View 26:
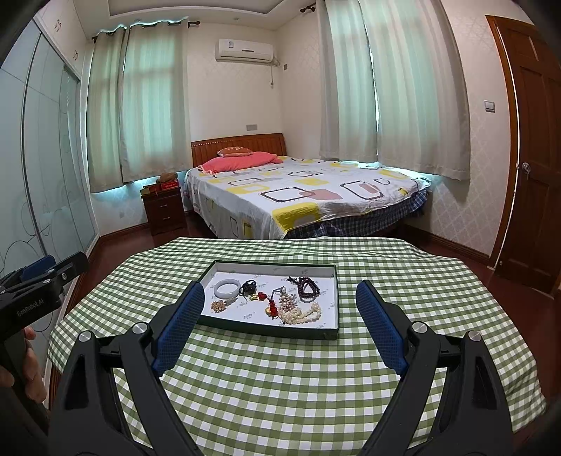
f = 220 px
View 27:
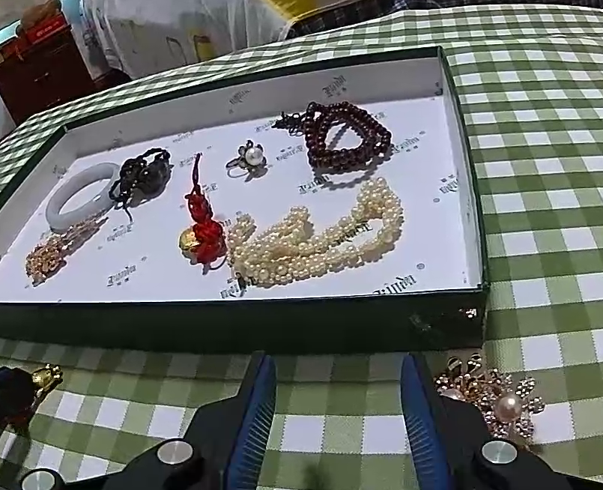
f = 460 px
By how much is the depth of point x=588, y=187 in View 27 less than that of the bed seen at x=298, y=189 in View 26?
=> 95.1 centimeters
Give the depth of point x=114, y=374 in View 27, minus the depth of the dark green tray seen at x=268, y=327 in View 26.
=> -16.2 centimeters
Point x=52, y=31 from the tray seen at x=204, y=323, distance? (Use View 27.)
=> roughly 222.1 centimeters
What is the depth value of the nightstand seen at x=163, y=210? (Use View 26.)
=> roughly 212.8 centimeters
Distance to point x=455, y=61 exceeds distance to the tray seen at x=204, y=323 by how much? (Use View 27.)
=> roughly 15.7 centimeters
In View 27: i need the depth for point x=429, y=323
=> roughly 15.0 centimeters
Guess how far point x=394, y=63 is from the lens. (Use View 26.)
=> roughly 125.9 centimeters
